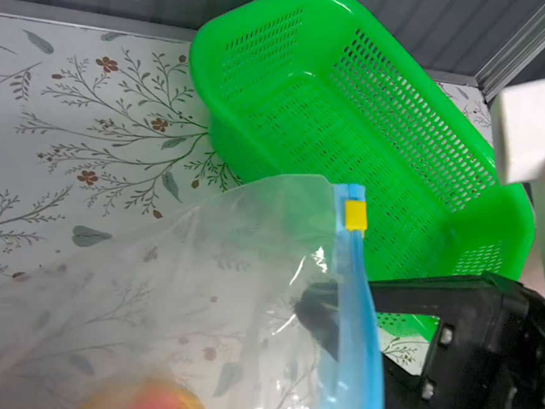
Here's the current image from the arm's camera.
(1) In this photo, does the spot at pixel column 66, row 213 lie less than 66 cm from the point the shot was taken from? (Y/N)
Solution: Y
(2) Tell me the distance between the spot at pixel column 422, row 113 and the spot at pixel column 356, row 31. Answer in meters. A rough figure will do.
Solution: The distance is about 0.12 m.
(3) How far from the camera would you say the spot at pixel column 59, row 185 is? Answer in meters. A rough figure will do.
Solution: Its depth is about 0.39 m.
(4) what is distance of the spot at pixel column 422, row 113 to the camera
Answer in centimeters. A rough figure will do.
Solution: Roughly 50 cm from the viewpoint.
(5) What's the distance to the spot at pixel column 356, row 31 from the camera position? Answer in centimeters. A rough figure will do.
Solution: About 51 cm from the camera.
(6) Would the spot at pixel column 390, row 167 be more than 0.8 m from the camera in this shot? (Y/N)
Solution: N
